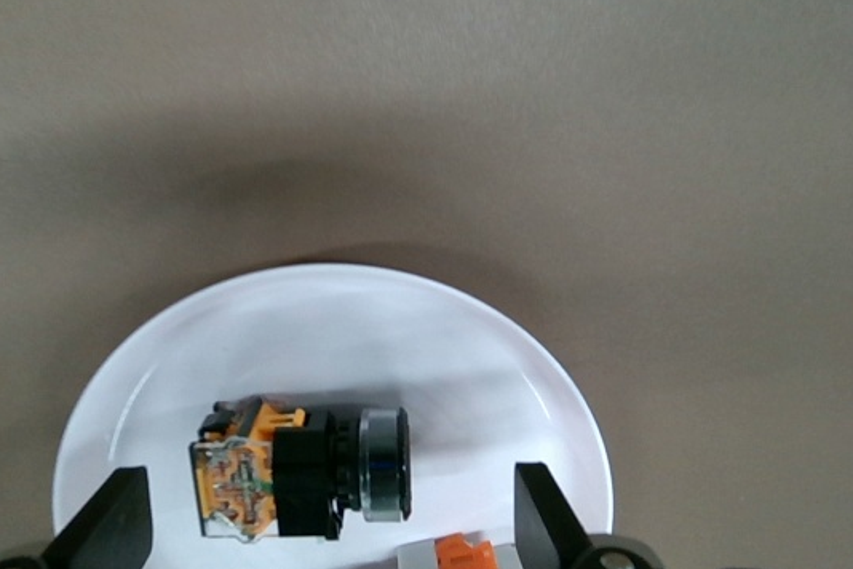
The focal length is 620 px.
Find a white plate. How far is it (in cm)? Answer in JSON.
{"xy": [331, 331], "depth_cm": 20.4}
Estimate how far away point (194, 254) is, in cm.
20.4
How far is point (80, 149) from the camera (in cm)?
19.4
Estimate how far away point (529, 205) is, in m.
0.201
